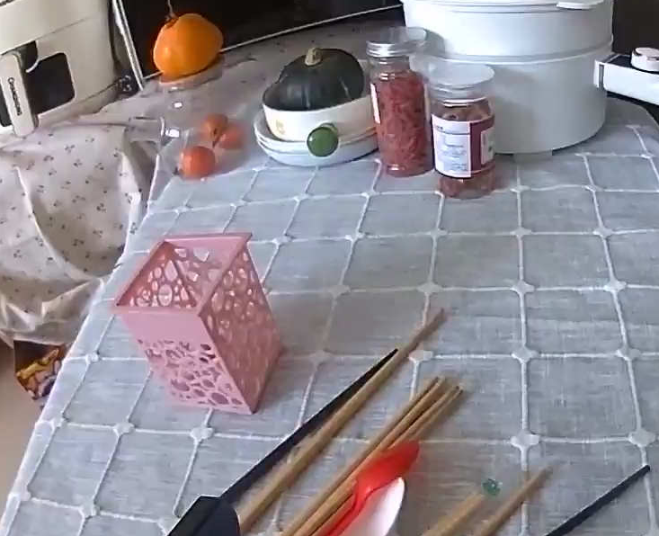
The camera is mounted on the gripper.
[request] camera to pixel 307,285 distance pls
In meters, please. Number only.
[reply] 0.460
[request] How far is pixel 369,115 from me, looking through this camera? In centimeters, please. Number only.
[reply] 56.4
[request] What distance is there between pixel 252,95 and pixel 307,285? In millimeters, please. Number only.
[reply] 321
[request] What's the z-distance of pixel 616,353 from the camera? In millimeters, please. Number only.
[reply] 331
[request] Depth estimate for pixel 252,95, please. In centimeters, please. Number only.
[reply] 66.9
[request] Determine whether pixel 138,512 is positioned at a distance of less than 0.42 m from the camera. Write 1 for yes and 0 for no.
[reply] 1
